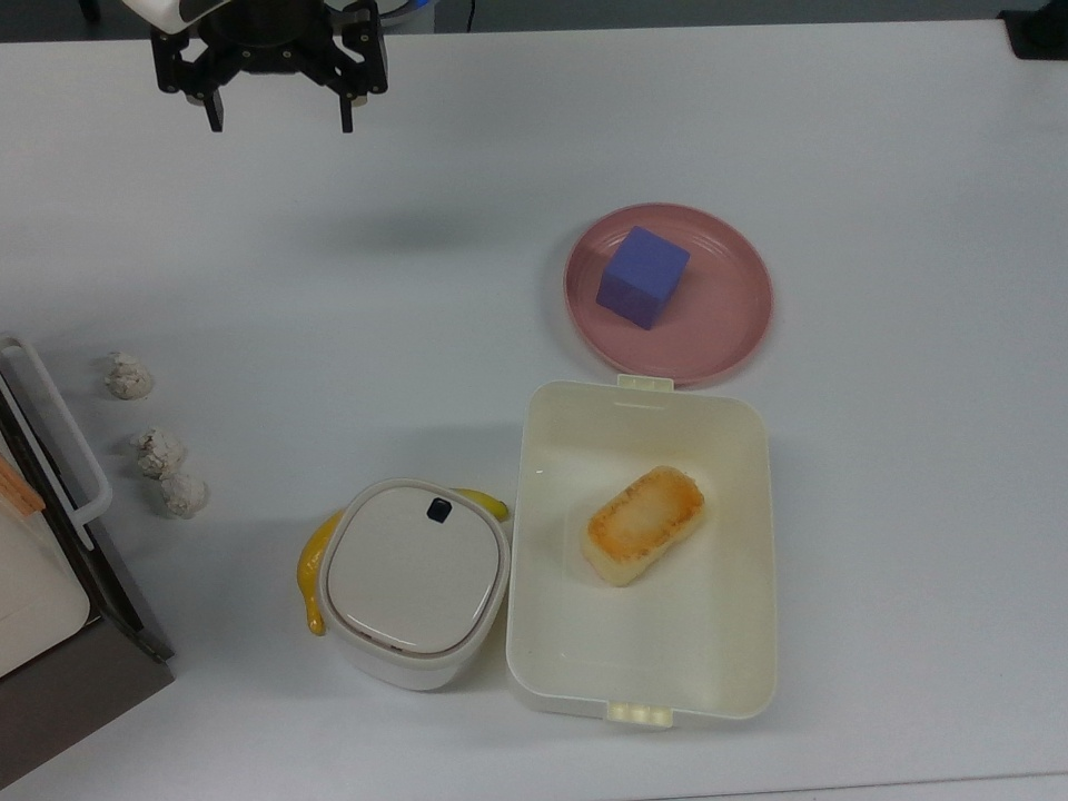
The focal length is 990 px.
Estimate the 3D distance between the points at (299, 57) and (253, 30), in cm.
5.4
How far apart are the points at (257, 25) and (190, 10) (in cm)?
6.2
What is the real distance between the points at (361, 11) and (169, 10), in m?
0.150
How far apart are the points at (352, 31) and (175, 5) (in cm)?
14.5
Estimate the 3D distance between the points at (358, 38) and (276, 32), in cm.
5.9
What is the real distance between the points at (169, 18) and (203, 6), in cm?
2.1
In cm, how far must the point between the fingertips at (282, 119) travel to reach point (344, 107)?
5.6
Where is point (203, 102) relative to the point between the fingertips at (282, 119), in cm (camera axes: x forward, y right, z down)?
-2.9, -5.0, -0.3
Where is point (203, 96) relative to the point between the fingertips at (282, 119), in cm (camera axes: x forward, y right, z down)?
-4.4, -4.7, -0.3
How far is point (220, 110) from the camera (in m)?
0.711
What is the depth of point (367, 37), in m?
0.627
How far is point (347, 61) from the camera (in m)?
0.676
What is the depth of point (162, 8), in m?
0.513
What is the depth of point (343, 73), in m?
0.679
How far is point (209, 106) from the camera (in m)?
0.687
